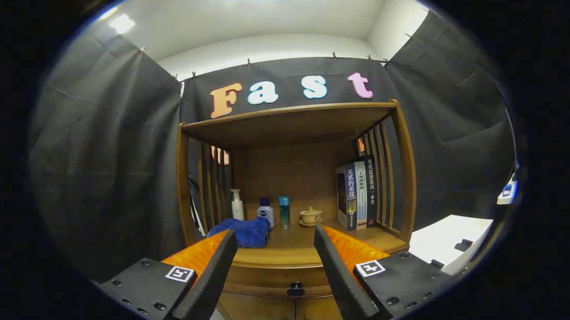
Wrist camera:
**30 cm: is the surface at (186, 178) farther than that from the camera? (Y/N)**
Y

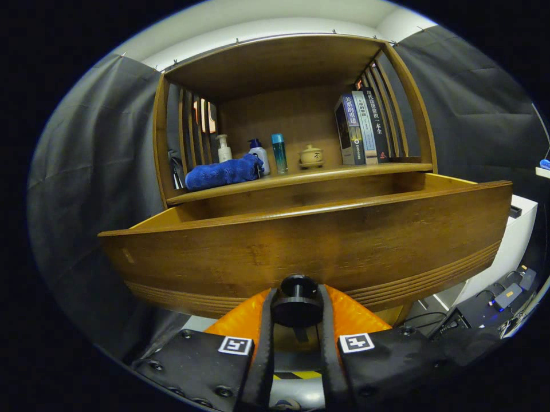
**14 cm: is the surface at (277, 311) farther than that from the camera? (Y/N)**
N

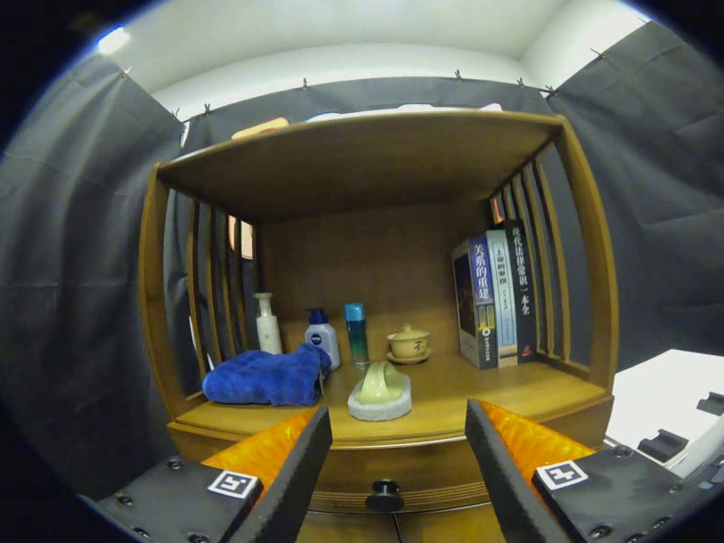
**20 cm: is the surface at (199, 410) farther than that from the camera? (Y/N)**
Y

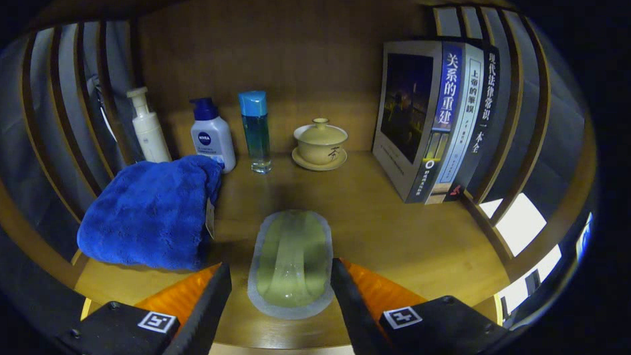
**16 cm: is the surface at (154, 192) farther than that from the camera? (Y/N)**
Y

